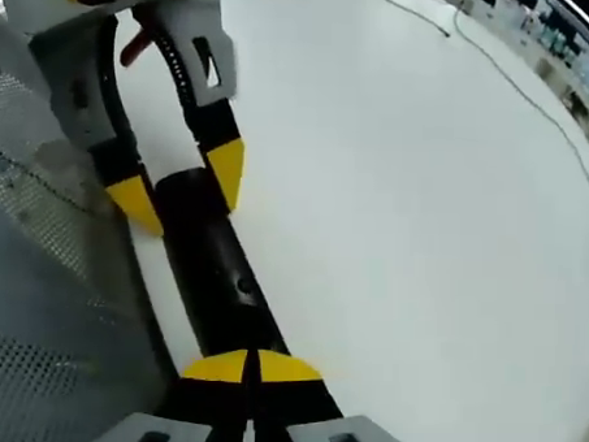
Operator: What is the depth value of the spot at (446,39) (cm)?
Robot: around 41.5 centimeters
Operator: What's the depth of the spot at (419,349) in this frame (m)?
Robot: around 0.149 meters
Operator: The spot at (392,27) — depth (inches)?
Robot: around 14.7 inches
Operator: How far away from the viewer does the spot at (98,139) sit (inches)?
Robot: around 3.9 inches
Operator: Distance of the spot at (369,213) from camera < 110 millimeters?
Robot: no
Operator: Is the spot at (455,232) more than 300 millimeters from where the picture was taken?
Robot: no
